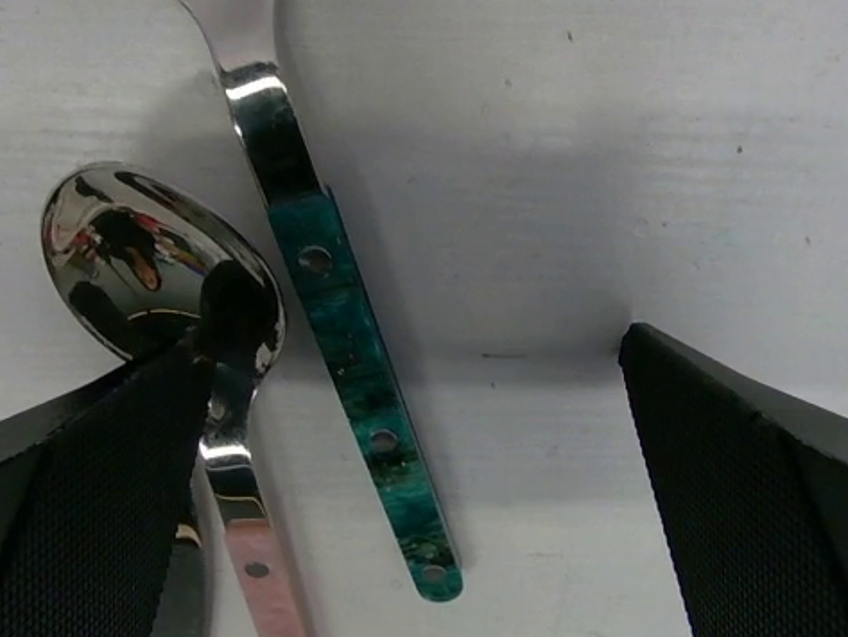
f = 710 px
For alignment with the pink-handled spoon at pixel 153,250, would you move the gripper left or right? left
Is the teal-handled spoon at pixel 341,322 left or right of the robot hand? left
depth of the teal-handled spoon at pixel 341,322 0.140 m
